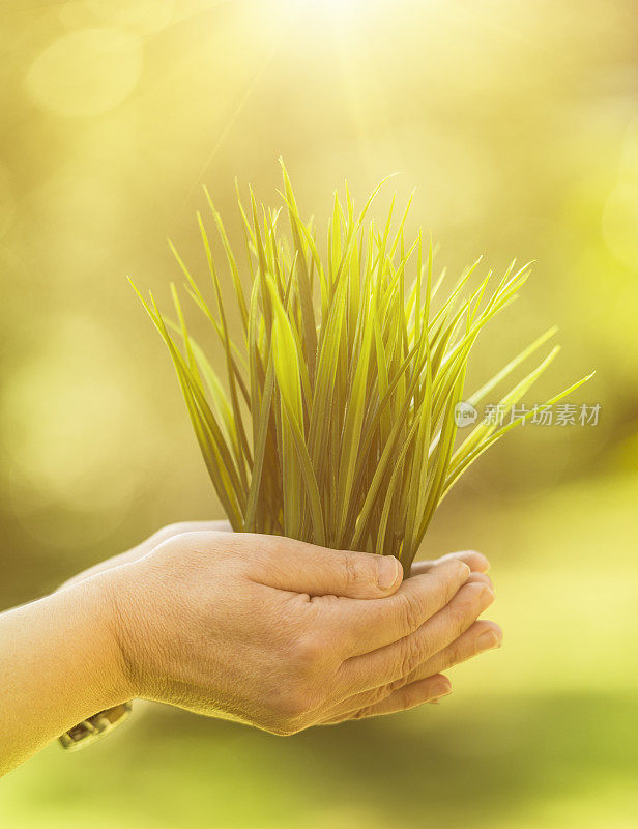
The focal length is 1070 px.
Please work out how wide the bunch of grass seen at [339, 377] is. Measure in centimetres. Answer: Around 17.3 centimetres across.
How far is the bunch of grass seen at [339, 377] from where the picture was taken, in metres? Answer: I'd say 0.445 metres.
